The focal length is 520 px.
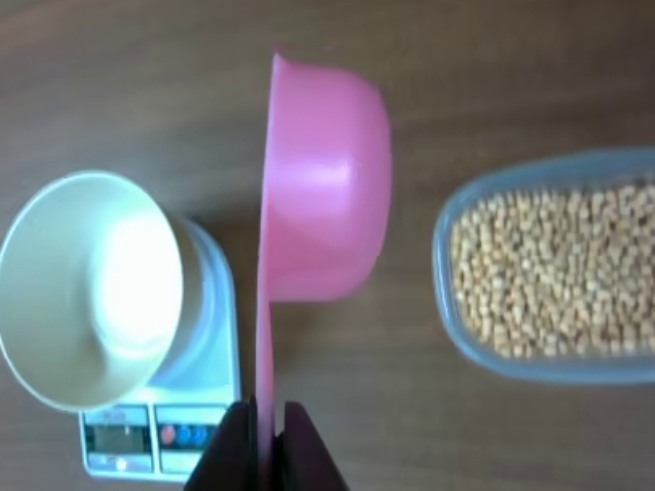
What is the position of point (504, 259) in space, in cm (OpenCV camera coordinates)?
(10.2, 0.8, 31.7)

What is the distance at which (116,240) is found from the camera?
417mm

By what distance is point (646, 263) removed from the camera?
1.058 feet

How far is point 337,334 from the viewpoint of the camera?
40.2cm

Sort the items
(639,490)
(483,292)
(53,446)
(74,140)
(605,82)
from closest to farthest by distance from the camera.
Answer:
1. (483,292)
2. (639,490)
3. (605,82)
4. (53,446)
5. (74,140)

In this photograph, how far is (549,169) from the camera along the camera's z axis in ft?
1.010

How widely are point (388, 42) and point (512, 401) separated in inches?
11.06

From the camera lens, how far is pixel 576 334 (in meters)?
0.313

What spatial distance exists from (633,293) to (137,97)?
0.427 m

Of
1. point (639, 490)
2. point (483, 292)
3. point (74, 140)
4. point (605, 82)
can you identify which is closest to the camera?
point (483, 292)

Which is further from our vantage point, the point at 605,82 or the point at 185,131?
the point at 185,131

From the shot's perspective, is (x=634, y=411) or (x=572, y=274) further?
(x=634, y=411)

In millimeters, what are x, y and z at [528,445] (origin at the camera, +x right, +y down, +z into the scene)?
(130, 131, 359)

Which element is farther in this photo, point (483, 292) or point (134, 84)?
point (134, 84)

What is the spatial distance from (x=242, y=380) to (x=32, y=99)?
14.75 inches

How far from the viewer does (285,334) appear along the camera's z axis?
0.413 meters

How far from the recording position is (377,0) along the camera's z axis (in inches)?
16.79

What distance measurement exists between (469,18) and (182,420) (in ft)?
1.252

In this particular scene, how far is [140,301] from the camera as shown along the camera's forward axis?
0.412 meters

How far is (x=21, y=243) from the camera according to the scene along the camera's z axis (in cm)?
37.9

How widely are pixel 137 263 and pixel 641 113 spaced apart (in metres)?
0.378

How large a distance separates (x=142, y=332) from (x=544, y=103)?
347 mm

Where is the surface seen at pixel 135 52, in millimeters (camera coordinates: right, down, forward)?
(-187, -189, 488)
